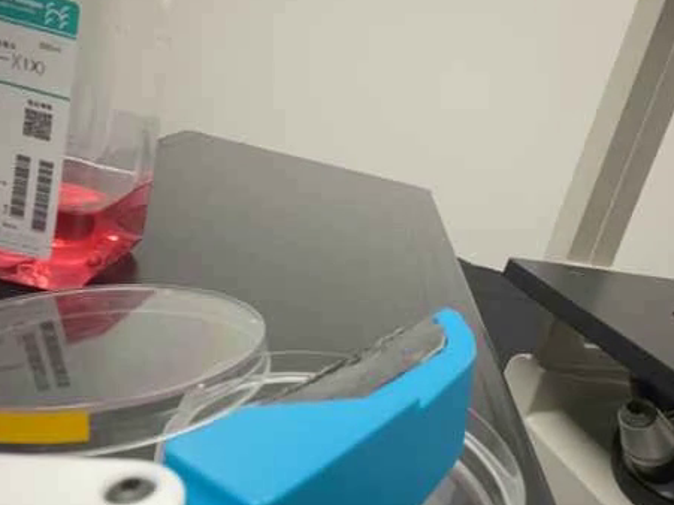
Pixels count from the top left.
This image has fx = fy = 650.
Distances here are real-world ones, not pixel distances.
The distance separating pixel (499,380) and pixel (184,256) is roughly 15.0 centimetres.
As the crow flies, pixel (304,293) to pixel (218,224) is 8.1 centimetres.
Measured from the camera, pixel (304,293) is 29.4 centimetres away.
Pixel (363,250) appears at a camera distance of 37.0 centimetres.
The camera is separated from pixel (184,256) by 30.1 centimetres.
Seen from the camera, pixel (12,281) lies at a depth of 24.1 centimetres.
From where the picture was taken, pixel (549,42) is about 83.6 centimetres away.
